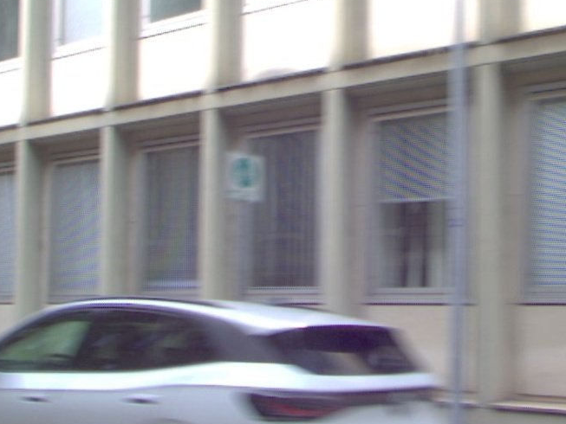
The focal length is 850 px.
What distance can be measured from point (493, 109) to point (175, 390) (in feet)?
17.7

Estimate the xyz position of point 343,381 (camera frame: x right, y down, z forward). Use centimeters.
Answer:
(33, 88, 455)

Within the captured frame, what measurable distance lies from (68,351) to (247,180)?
277cm

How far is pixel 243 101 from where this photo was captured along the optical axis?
11.0m

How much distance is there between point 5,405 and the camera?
5.71 m

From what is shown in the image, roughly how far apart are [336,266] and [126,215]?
3.94m

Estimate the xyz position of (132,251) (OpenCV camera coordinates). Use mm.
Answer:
(-2153, 564, 12505)

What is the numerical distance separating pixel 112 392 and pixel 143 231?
7.34 meters

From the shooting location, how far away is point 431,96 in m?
9.73

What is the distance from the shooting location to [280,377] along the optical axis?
4.50m

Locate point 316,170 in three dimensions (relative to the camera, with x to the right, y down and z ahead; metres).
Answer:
(0.46, -0.50, 10.98)

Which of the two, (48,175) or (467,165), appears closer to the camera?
(467,165)

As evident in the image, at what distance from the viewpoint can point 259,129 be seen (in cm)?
1116

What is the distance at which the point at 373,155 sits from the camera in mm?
10154

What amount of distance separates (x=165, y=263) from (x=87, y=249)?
130 cm

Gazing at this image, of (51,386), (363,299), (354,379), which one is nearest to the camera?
(354,379)

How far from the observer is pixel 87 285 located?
1305 cm

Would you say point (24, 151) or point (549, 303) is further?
point (24, 151)

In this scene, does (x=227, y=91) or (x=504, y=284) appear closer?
(x=504, y=284)

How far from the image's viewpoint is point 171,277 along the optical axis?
12.5m

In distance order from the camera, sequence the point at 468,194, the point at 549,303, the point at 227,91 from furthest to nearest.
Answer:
the point at 227,91
the point at 468,194
the point at 549,303

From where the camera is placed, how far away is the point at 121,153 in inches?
494

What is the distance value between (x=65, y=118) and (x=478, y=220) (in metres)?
6.92
